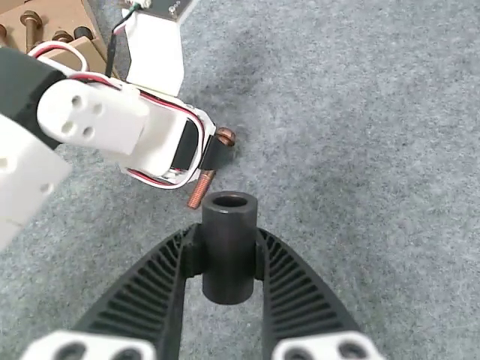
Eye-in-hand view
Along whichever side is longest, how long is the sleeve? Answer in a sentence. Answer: Lengthwise, the sleeve comes in at around 42 millimeters.
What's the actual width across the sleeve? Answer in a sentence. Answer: The real-world width of the sleeve is close to 18 millimeters.
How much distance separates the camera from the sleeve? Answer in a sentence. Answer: The sleeve has a depth from the camera of 119 millimeters.
